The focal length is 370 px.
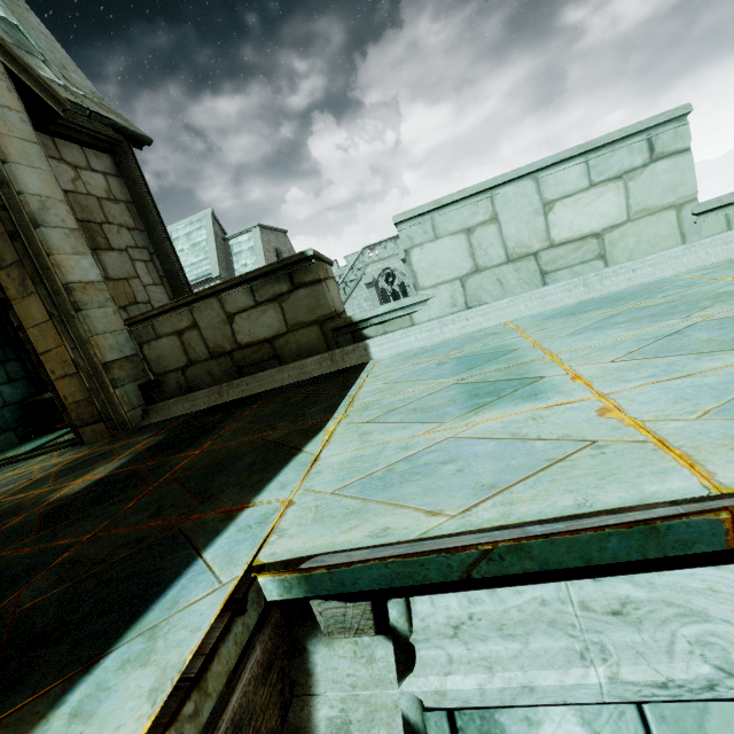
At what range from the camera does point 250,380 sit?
4246mm

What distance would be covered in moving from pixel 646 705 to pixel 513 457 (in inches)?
26.4

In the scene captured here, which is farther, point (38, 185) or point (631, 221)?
point (38, 185)

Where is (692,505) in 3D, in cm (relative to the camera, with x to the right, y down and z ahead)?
(90, 38, 101)

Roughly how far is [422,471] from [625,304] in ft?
7.45

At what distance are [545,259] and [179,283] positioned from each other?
602 centimetres

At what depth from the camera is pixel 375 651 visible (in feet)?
3.76

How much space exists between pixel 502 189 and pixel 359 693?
12.1 ft

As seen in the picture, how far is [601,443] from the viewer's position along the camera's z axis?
1182 mm

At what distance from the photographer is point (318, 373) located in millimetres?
3928

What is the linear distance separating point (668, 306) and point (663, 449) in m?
1.71

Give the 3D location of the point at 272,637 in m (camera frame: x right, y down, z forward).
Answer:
(-0.30, 0.85, 1.15)

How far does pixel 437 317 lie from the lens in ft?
12.4

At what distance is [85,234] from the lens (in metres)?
5.23

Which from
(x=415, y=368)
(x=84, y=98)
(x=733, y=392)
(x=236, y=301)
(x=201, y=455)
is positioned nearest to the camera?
(x=733, y=392)

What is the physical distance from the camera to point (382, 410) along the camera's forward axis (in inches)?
85.8

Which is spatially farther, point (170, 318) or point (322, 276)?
point (170, 318)

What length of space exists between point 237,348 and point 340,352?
126 cm

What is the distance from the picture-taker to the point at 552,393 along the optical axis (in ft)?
5.39

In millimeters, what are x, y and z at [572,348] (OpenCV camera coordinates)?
(1196, -110, 2133)

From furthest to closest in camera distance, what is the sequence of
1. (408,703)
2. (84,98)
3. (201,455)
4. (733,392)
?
(84,98), (201,455), (733,392), (408,703)

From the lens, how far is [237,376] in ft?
14.4
